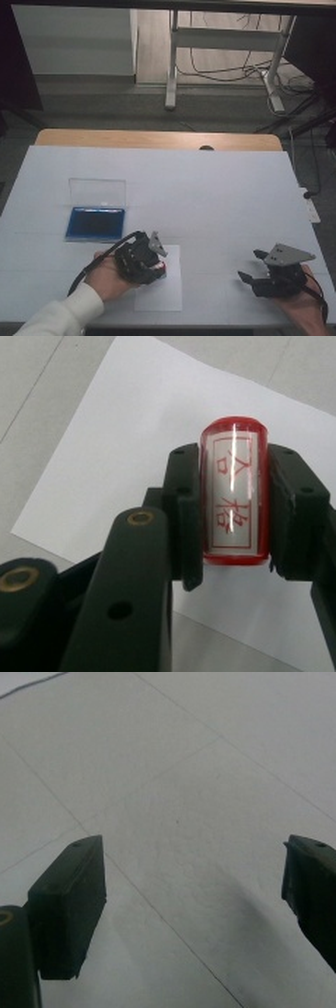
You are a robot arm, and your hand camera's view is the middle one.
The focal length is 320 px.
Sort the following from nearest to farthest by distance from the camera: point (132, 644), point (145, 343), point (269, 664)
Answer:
1. point (132, 644)
2. point (269, 664)
3. point (145, 343)

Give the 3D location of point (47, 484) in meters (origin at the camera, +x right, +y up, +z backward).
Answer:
(-0.049, 0.008, -0.139)

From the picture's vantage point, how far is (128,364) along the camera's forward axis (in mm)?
142

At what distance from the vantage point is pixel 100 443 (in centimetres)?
13.9

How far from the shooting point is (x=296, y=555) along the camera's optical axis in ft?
0.278

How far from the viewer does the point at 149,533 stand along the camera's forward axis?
0.247ft

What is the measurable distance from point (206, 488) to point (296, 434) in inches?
2.18

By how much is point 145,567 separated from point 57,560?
82 mm

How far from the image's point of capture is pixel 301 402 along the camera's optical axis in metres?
0.132

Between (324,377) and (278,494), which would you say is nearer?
(278,494)

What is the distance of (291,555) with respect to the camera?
85mm

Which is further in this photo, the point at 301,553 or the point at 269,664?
the point at 269,664

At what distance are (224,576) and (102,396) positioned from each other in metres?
0.092

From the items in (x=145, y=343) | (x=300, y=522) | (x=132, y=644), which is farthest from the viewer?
(x=145, y=343)

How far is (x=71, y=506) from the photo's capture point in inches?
5.40

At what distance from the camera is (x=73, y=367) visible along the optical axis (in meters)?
0.145

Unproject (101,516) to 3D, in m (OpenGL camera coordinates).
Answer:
(-0.027, -0.005, -0.135)

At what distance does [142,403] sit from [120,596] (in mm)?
101

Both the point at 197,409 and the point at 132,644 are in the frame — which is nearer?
the point at 132,644

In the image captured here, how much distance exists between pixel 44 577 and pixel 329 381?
136 mm

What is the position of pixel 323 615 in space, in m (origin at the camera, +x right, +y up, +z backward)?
(0.040, -0.029, -0.077)

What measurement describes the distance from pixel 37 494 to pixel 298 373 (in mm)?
124

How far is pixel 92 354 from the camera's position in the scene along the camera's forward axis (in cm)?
14.5
